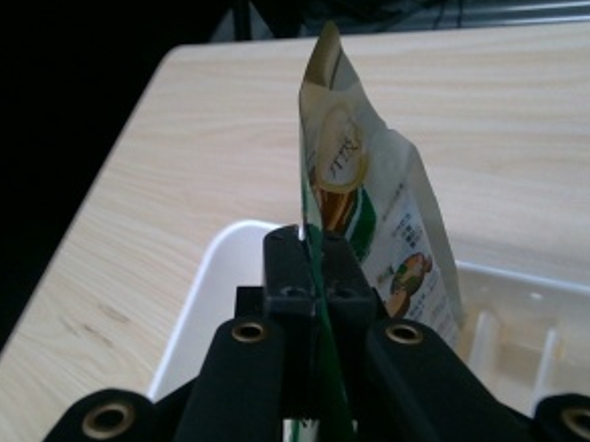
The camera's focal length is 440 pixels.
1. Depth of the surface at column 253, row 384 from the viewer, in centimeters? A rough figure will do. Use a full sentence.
The surface at column 253, row 384 sits 6 cm from the camera.
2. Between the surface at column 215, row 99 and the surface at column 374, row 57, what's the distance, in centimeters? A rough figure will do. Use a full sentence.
The distance from the surface at column 215, row 99 to the surface at column 374, row 57 is 17 cm.
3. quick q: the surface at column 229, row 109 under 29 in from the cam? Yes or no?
yes
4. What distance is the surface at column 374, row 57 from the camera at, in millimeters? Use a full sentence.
From the lens, the surface at column 374, row 57 is about 370 mm away.
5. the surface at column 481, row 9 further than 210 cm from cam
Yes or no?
no
